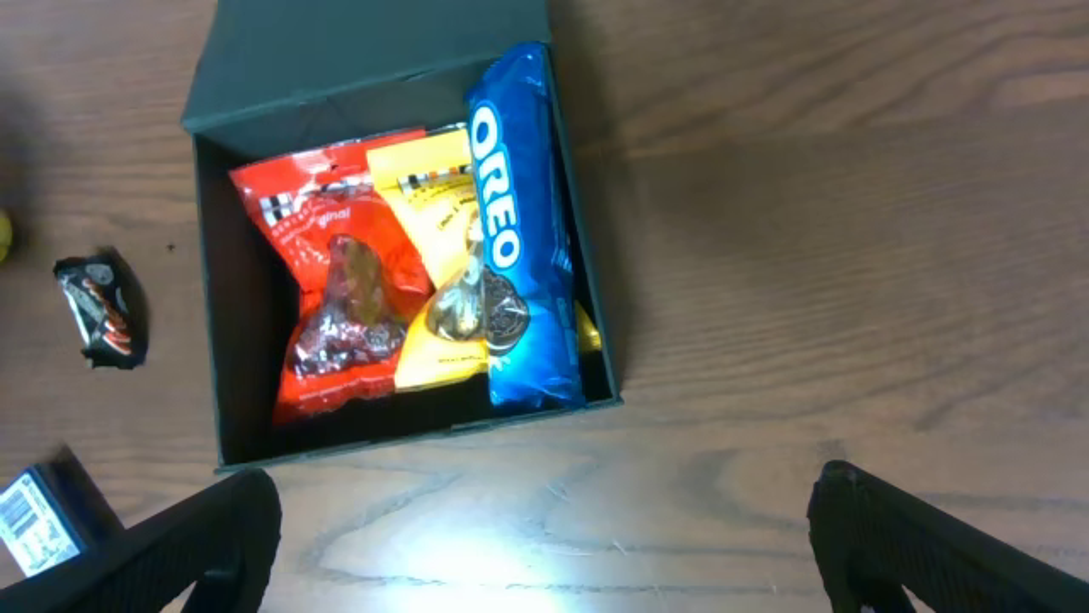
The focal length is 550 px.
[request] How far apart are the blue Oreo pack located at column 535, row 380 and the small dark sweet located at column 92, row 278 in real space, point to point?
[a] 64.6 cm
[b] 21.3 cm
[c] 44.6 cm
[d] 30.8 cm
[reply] d
